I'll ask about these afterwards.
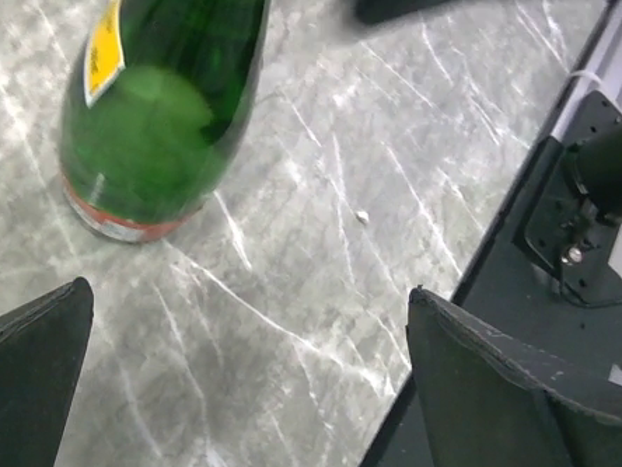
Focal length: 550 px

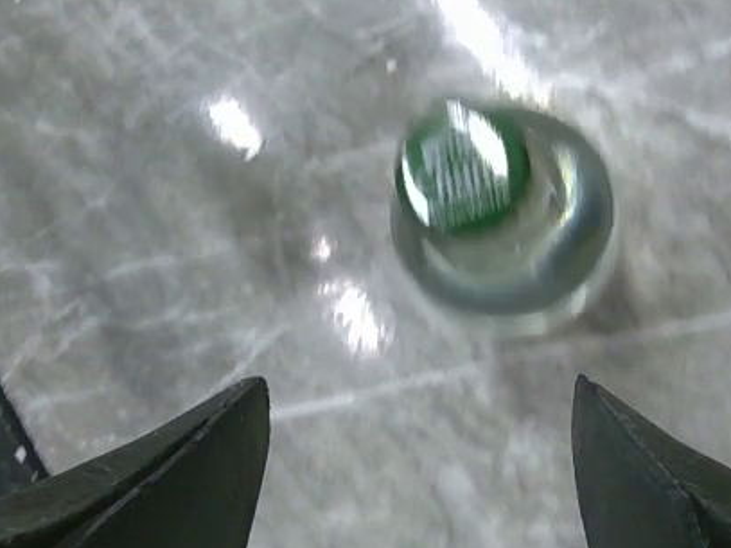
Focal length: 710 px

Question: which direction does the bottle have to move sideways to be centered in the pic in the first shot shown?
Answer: right

